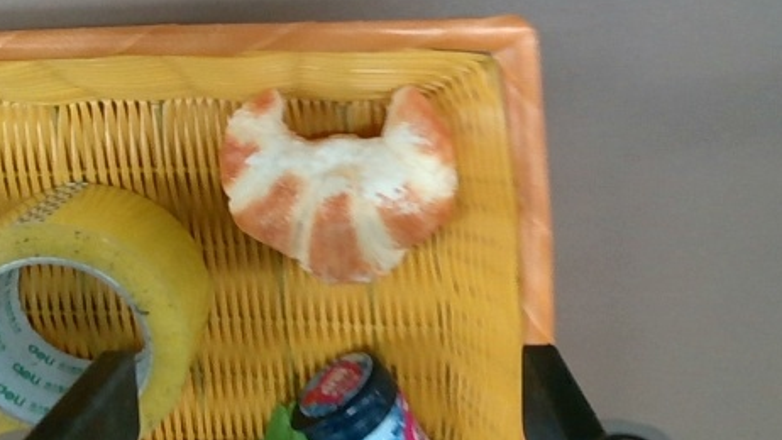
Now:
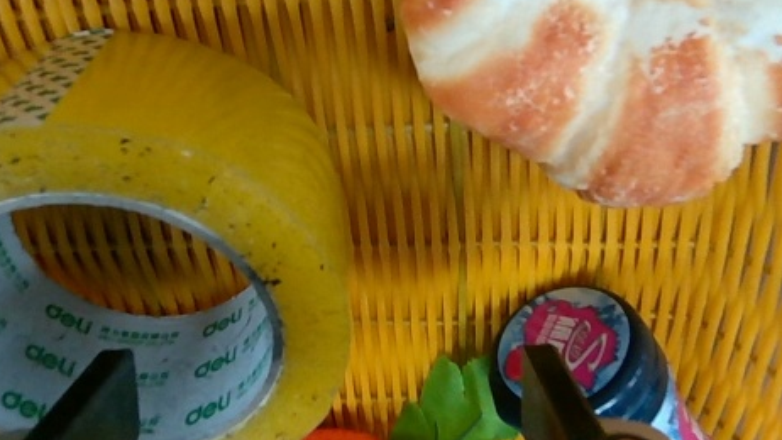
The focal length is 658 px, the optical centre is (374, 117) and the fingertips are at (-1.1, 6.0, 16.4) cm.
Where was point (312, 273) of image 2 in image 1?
[165, 308]
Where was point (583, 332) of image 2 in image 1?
[347, 375]
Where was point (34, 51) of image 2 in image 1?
[44, 192]
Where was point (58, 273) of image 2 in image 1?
[39, 327]
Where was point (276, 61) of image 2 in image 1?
[173, 203]
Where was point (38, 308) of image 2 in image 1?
[24, 345]
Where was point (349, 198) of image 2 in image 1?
[215, 286]
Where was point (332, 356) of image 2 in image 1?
[178, 362]
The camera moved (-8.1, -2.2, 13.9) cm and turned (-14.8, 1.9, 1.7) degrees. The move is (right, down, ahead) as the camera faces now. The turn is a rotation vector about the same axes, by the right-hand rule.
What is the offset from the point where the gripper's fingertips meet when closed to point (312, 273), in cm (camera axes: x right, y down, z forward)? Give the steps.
In image 1: (165, 308)
Lens distortion: small
With the camera's turn undone = (165, 308) rotated by (14.8, -1.9, -1.7) degrees = (153, 140)
Shift in x = 153 − 312 = -159 px
Pixels from centre = 153 − 374 = -221 px
Depth = (focal length × move right − pixels from centre × move ahead) ÷ shift = (658 × (-8.1) − (-221) × 13.9) ÷ (-159) = (-5329.8 − (-3071.9)) ÷ (-159) = -2257.9 ÷ (-159) = 14.2 cm
Right of the camera = (x − centre x) × depth ÷ focal length = (312 − 374) × 14.2 ÷ 658 = -1.3 cm
Down from the camera = (y − centre y) × depth ÷ focal length = (273 − 117) × 14.2 ÷ 658 = 3.4 cm
From the fingertips = (right, down, depth) − fingertips = (-1.3, 3.4, 14.2) − (-1.1, 6.0, 16.4) = (-0.2, -2.6, -2.2) cm
Is that point where the fingertips would close? no
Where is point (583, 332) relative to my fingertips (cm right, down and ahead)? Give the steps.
In image 1: (347, 375)
Lens distortion: small
With the camera's turn undone = (347, 375) rotated by (14.8, -1.9, -1.7) degrees = (332, 194)
Shift in x = 332 − 583 = -251 px
Pixels from centre = 332 − 374 = -42 px
Depth = (focal length × move right − pixels from centre × move ahead) ÷ shift = (658 × (-8.1) − (-42) × 13.9) ÷ (-251) = (-5329.8 − (-583.8)) ÷ (-251) = -4746 ÷ (-251) = 18.9 cm
Right of the camera = (x − centre x) × depth ÷ focal length = (583 − 374) × 18.9 ÷ 658 = 6.0 cm
Down from the camera = (y − centre y) × depth ÷ focal length = (332 − 117) × 18.9 ÷ 658 = 6.2 cm
From the fingertips = (right, down, depth) − fingertips = (6.0, 6.2, 18.9) − (-1.1, 6.0, 16.4) = (7.1, 0.2, 2.5) cm
Is that point where the fingertips would close? no
